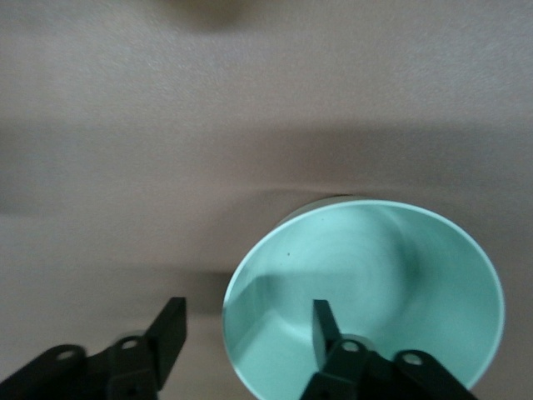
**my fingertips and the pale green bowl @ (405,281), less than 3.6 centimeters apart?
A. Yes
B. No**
B

